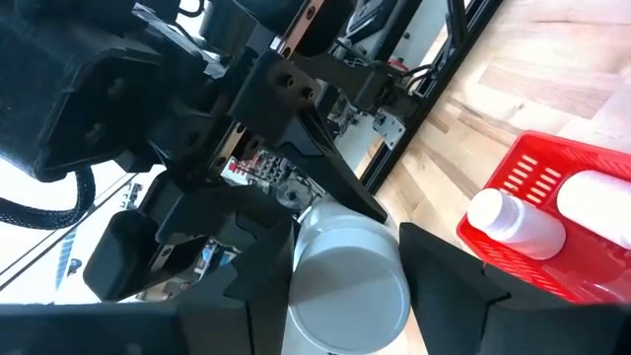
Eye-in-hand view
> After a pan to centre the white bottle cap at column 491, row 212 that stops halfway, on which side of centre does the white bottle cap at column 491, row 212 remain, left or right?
right
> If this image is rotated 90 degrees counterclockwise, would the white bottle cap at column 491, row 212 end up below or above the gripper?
above
